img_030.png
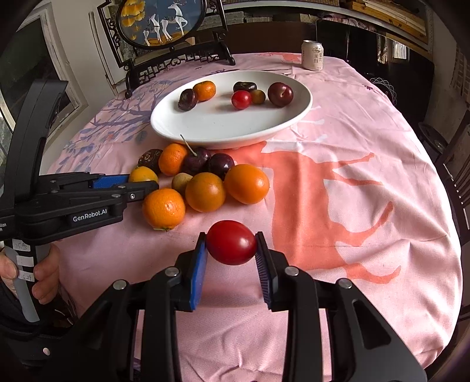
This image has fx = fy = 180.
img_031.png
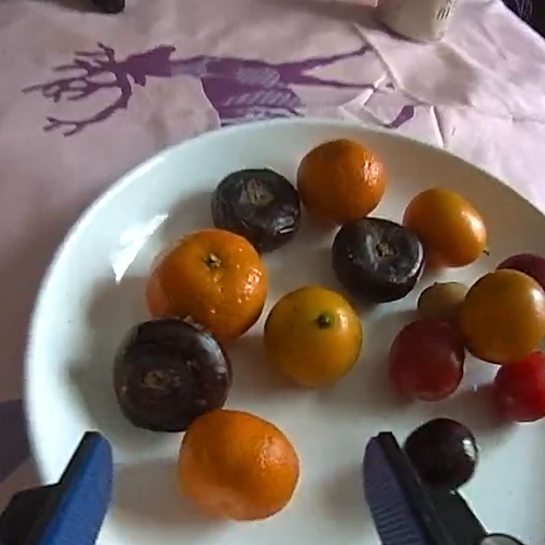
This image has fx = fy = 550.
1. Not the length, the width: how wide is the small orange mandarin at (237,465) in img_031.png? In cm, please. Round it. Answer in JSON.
{"value_cm": 4}
